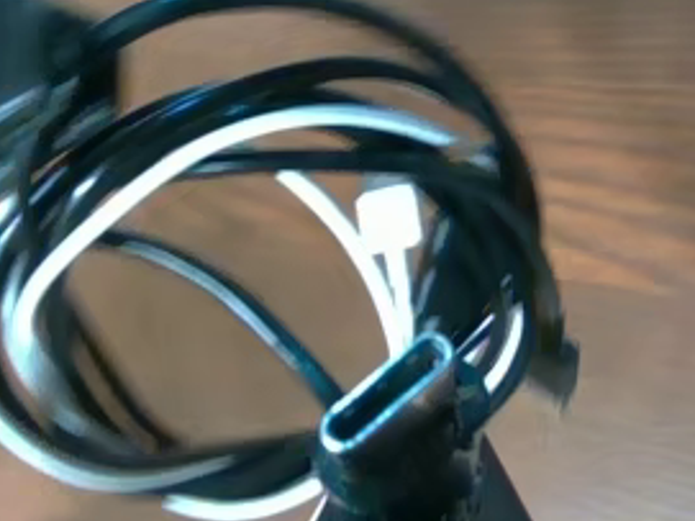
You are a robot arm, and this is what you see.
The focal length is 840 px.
measured depth of the spot at pixel <552, 255> ... 35.9 centimetres
real distance the spot at pixel <552, 255> to the spot at pixel <611, 363> ... 5.4 centimetres
the spot at pixel <180, 388> z-depth ... 49.0 centimetres
